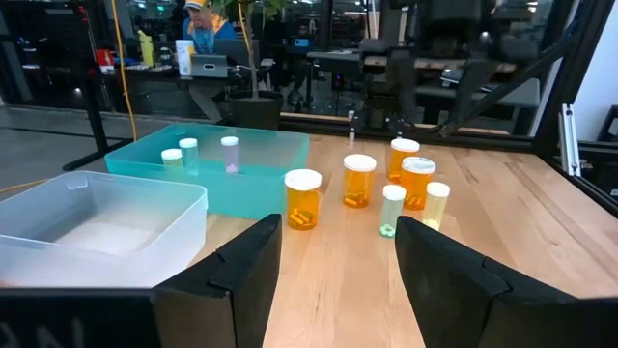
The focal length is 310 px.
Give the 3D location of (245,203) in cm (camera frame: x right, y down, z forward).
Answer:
(-8.4, 3.3, 39.6)

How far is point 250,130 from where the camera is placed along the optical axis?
53.4 centimetres

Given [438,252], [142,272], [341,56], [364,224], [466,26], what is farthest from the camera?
[341,56]

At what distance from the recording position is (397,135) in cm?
69.4

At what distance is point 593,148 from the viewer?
0.640m

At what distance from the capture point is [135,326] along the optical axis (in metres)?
0.035

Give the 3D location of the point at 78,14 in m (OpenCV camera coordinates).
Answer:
(-1.319, -0.921, 1.748)

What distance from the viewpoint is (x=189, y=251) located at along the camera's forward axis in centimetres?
32.3

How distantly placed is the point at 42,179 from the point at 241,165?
2173 millimetres

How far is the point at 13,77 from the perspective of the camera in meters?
3.199

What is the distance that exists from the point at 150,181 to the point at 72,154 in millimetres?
2626

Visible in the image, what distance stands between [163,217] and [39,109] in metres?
4.237

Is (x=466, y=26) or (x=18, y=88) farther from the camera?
(x=18, y=88)

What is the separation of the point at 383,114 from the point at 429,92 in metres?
0.359

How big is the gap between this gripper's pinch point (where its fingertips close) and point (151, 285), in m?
0.231

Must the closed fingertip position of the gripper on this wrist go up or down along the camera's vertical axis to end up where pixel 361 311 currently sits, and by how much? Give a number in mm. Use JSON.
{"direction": "down", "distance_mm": 102}

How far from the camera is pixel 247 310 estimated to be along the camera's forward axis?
0.071 m

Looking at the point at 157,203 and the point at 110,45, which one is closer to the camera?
the point at 157,203

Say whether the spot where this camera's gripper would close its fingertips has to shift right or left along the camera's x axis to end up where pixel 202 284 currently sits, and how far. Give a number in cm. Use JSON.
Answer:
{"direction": "left", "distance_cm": 3.2}

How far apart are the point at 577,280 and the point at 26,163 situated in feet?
9.774

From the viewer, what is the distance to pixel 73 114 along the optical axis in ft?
10.940

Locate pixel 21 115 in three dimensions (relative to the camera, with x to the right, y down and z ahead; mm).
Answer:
(-3035, -643, 3234)

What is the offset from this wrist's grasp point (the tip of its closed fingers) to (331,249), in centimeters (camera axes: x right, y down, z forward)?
(1.2, 6.4, 24.7)

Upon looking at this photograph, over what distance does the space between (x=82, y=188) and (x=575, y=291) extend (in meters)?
0.547

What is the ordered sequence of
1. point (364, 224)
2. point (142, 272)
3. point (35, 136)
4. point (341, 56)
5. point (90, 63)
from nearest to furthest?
1. point (142, 272)
2. point (364, 224)
3. point (341, 56)
4. point (90, 63)
5. point (35, 136)

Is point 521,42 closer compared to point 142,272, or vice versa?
point 142,272

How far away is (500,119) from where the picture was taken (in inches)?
34.59
